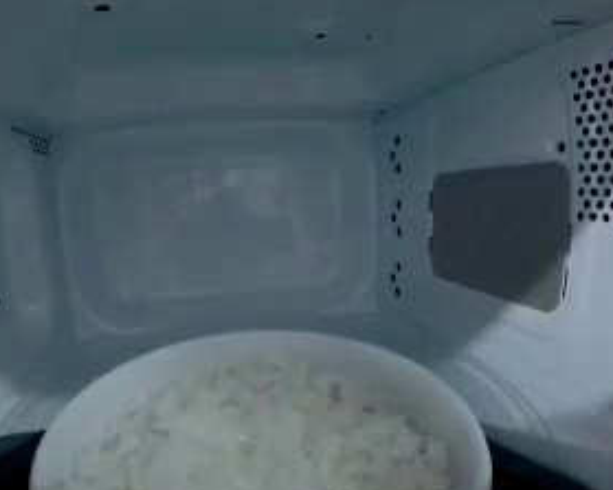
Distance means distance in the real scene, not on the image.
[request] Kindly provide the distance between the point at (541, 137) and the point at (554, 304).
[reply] Approximately 3.1 in.
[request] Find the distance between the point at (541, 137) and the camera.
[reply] 5.7 in, roughly.
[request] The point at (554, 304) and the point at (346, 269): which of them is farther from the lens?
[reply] The point at (346, 269), by depth.
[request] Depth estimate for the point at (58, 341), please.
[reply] It's 8.0 in away.
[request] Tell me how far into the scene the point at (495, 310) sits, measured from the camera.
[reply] I'd estimate 7.1 in.
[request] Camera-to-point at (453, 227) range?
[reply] Around 8.5 in.
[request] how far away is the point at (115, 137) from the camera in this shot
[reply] The camera is 9.2 in from the point at (115, 137).
